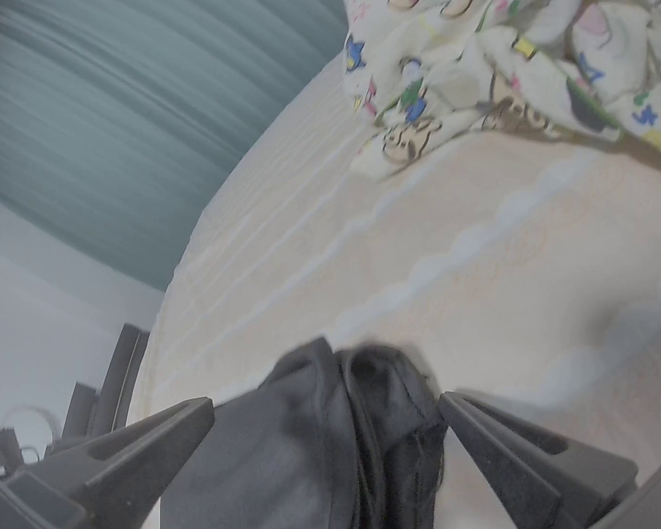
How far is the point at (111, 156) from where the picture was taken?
123.2cm.
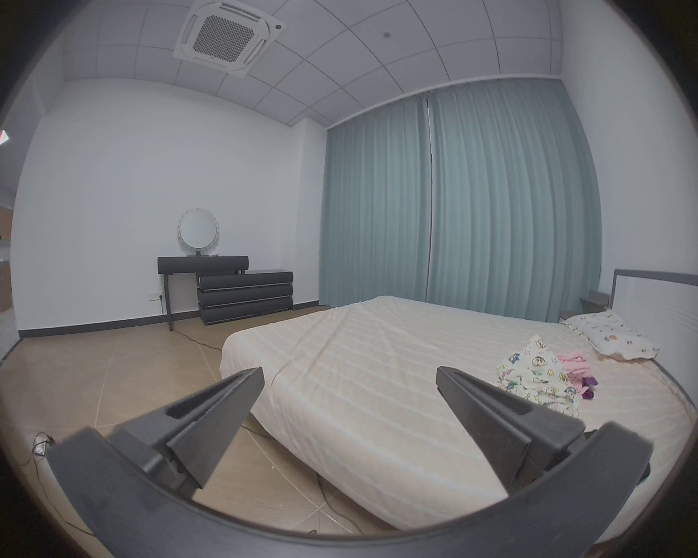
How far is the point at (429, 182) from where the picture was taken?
176.1cm.
